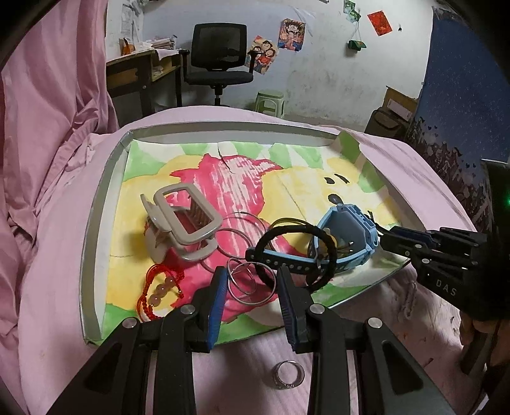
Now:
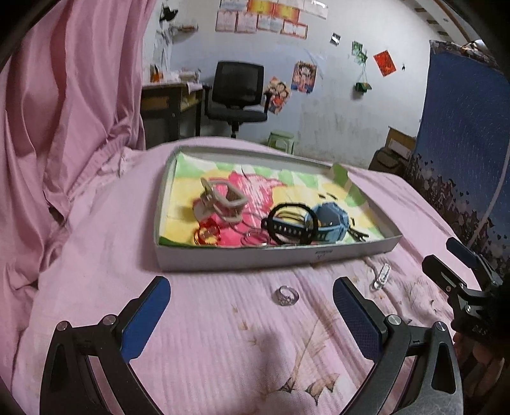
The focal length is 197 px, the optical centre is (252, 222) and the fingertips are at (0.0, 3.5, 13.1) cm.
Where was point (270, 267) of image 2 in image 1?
[262, 333]
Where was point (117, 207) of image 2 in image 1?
[57, 242]
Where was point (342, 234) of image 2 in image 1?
[367, 256]
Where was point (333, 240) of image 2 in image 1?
[354, 266]
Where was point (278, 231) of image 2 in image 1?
[273, 266]
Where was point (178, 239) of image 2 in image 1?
[123, 302]
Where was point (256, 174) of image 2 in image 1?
[238, 155]
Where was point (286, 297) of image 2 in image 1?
[287, 378]
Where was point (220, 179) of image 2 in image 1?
[186, 172]
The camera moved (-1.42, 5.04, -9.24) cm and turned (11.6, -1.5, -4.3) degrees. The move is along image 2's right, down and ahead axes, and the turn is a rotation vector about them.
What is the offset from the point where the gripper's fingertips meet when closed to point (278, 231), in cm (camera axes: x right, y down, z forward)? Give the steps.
Match in image 1: (273, 266)
Lens distortion: small
With the camera's turn undone = (273, 266) rotated by (-11.6, 1.5, 4.3) degrees = (275, 312)
Disparity in y = 312 − 231 = 81 px
Pixels from centre = 312 − 222 = 90 px
Depth = (focal length × move down − pixels from centre × move ahead) ÷ disparity = (197 × 5.04 − 90 × (-9.24)) ÷ 81 = (992.88 − (-831.6)) ÷ 81 = 1824.48 ÷ 81 = 22.5 cm
Right of the camera = (x − centre x) × depth ÷ focal length = (278 − 252) × 22.5 ÷ 197 = 3.0 cm
Down from the camera = (y − centre y) × depth ÷ focal length = (231 − 222) × 22.5 ÷ 197 = 1.0 cm
From the fingertips = (right, down, depth) − fingertips = (3.0, 1.0, 22.5) − (0.0, 3.5, 13.1) = (3.0, -2.5, 9.4) cm
If I closed now, would that point be between the fingertips? no
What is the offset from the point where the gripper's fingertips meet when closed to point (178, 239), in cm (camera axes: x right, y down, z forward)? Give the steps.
Match in image 1: (123, 302)
Lens distortion: too large to triangulate
Depth ≈ 19.1 cm
Right of the camera ≈ -7.5 cm
Down from the camera ≈ 1.7 cm
From the fingertips = (right, down, depth) − fingertips = (-7.5, 1.7, 19.1) − (0.0, 3.5, 13.1) = (-7.5, -1.8, 6.0) cm
If I closed now, would that point be between the fingertips? no
